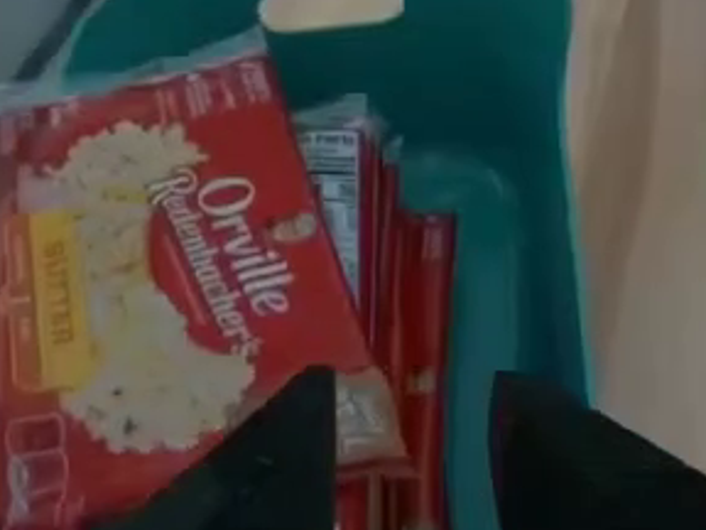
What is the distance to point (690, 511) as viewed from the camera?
6.6cm

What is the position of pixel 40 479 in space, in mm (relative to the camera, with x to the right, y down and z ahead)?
(-79, 54, 199)

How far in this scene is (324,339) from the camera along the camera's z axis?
0.216 meters

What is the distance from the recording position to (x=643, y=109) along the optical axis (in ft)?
1.261

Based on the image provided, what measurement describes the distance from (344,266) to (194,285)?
0.045 m

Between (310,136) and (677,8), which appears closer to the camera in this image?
(310,136)

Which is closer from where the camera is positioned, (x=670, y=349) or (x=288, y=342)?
(x=288, y=342)

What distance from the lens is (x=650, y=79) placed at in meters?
0.393

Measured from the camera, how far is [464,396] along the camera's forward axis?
31.6 centimetres

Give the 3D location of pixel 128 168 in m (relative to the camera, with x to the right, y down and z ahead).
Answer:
(-0.071, -0.031, 0.252)

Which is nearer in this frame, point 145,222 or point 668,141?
point 145,222

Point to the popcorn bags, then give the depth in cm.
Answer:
[163,288], 22.6 cm

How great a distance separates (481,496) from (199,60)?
0.618 feet

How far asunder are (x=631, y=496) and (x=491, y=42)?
0.281m

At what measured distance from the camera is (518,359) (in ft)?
1.060

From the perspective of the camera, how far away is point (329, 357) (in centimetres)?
21.3

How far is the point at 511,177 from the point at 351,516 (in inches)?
7.84

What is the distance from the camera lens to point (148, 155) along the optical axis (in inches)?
10.04
